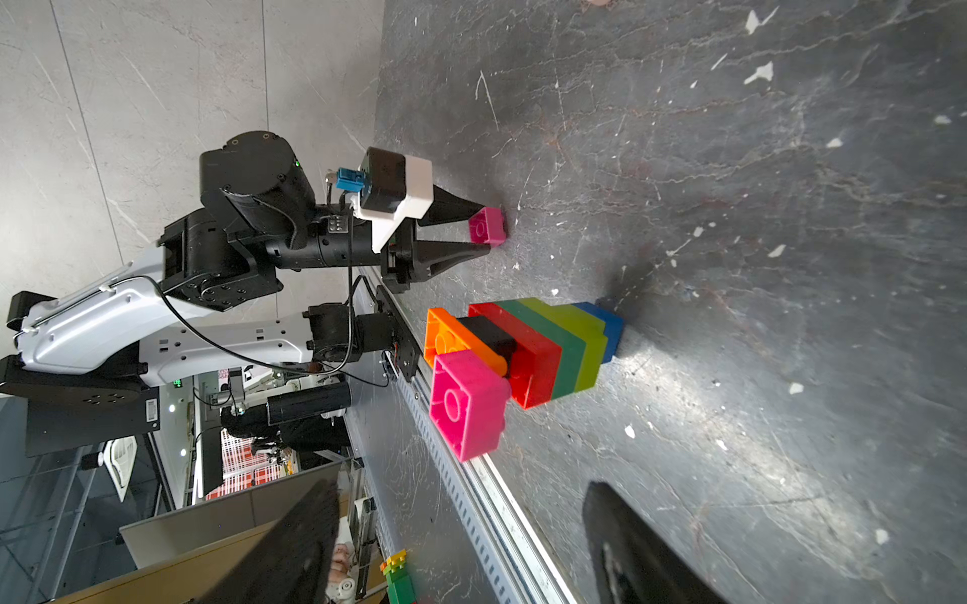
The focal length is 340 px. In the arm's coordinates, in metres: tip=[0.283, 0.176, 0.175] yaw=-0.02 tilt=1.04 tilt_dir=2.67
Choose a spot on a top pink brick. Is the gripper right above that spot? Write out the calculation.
Top pink brick: pixel (465, 402)
Going straight down, the gripper lands at: (729, 387)
Offset right in the picture ≈ -0.049 m
Offset up in the picture ≈ 0.004 m
Picture right, in the arm's axes = (cos(yaw), sin(yaw)) = (cos(-0.02), sin(-0.02)) = (1.000, -0.020)
Picture up, in the arm's axes = (-sin(yaw), cos(yaw)) = (0.020, 1.000)
Move = offset right × picture right + offset up × picture up = -0.049 × (1.000, -0.020) + 0.004 × (0.020, 1.000) = (-0.049, 0.005) m
Target = tip + move = (0.283, 0.176) + (-0.049, 0.005) = (0.234, 0.181) m
Length of the move = √((-0.049)² + 0.005²) = 0.049 m
Lined up (within 0.02 m)? 0.049 ≥ 0.02, so no
